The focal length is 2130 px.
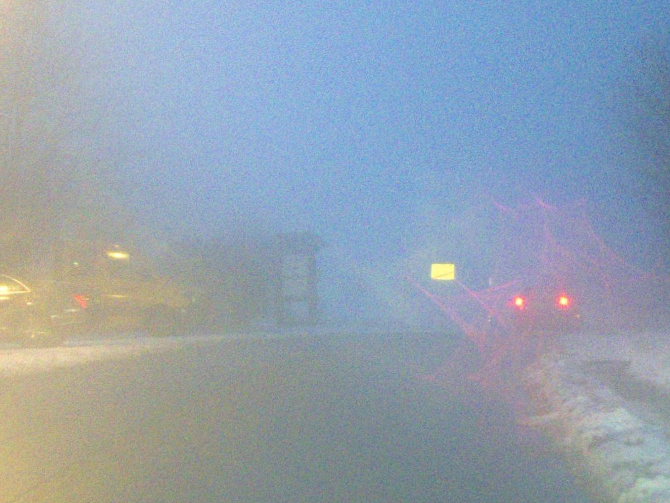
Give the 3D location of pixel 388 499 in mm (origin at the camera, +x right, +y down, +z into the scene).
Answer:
(332, 1542, 13318)

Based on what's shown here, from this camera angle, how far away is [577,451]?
16783 millimetres

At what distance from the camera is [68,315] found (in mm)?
38389

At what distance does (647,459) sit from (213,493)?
2.97 meters

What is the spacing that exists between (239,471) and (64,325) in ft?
79.3

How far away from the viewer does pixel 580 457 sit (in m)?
16.1

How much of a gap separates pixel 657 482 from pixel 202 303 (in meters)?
35.8

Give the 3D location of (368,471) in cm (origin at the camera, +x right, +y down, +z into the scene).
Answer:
(24, 154, 1501)

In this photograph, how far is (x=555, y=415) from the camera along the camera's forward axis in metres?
19.4

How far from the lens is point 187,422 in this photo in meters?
19.5

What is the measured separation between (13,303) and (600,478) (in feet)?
82.8

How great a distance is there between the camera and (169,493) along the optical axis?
535 inches

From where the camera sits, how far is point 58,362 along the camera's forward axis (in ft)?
97.7

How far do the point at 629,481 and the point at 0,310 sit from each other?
85.7 ft

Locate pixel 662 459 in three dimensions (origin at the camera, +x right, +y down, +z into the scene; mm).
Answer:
(2190, 1384, 14298)

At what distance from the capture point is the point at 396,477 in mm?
14710

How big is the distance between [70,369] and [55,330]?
9.53 meters

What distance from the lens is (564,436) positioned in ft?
59.1
